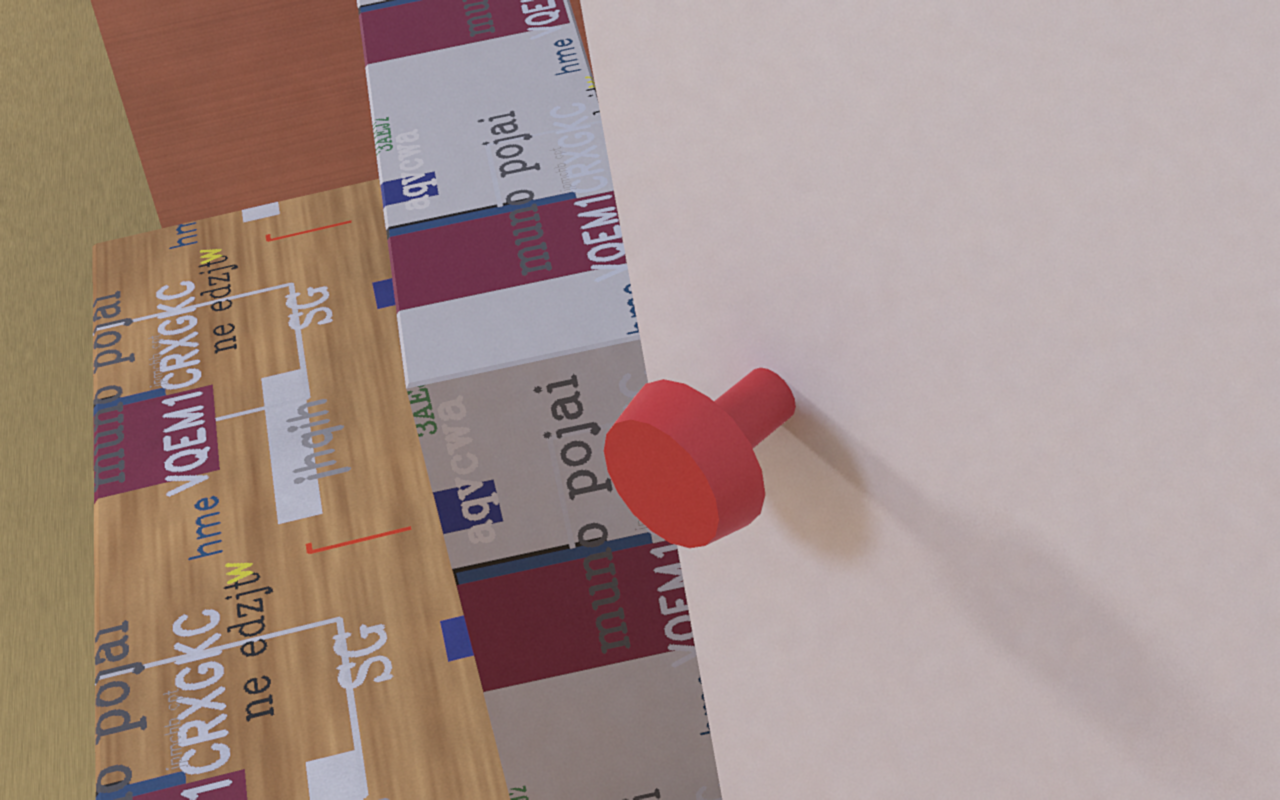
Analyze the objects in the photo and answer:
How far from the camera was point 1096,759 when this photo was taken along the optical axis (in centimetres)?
37.1

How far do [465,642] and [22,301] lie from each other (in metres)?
2.046

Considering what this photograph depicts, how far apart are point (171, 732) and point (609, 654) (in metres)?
0.158

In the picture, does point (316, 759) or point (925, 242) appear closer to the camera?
point (925, 242)

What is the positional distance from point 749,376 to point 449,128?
252 millimetres

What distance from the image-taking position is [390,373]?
2.586ft

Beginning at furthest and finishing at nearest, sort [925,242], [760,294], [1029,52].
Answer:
1. [760,294]
2. [925,242]
3. [1029,52]

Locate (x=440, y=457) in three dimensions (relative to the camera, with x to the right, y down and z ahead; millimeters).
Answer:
(-45, 13, 525)

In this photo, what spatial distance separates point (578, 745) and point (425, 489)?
6.69 inches

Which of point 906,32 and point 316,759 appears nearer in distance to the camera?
point 906,32

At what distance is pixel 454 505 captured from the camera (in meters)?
0.533

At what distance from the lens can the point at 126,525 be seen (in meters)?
0.739

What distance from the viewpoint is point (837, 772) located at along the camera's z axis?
0.425 m

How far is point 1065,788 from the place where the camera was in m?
0.381

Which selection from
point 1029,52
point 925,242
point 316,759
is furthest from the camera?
point 316,759

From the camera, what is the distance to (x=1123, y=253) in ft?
1.014

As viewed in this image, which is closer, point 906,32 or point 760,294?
point 906,32

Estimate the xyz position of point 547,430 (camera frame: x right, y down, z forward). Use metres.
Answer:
(-0.021, 0.007, 0.525)

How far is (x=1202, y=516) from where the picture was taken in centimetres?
32.5

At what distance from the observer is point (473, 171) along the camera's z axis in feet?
1.925

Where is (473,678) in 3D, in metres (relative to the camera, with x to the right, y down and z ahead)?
(-0.047, 0.079, 0.655)

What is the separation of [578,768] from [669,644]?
45mm

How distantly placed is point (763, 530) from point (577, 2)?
2.816ft
